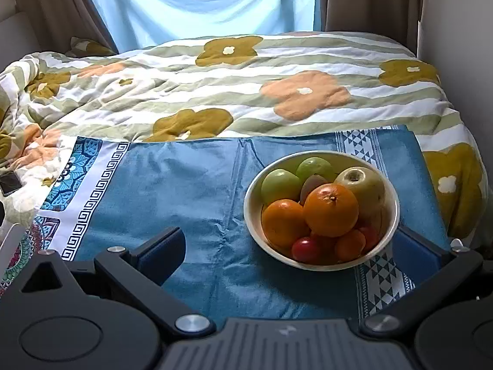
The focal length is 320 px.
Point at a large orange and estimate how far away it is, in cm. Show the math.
Location: (331, 208)
Opposite edges: (303, 210), (358, 210)
Span in pixels = 358 - 303 = 55 px
Actual span ≈ 6.2 cm
Distance from the camera = focal length · actual span / span in pixels = 320 · 6.2 / 55 = 36.1 cm
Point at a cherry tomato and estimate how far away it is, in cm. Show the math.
Location: (307, 249)
Opposite edges: (291, 250), (321, 250)
Span in pixels = 321 - 291 = 30 px
Actual span ≈ 3.4 cm
Distance from the camera = focal length · actual span / span in pixels = 320 · 3.4 / 30 = 36.3 cm
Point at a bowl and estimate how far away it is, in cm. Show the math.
Location: (251, 220)
Opposite edges: (243, 211), (399, 211)
Span in pixels = 399 - 243 = 156 px
Actual span ≈ 20.3 cm
Distance from the camera = focal length · actual span / span in pixels = 320 · 20.3 / 156 = 41.6 cm
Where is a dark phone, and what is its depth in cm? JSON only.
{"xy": [8, 181], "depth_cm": 79.4}
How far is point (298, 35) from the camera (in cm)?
140.0
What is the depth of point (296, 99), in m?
1.029
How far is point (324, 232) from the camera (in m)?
0.351
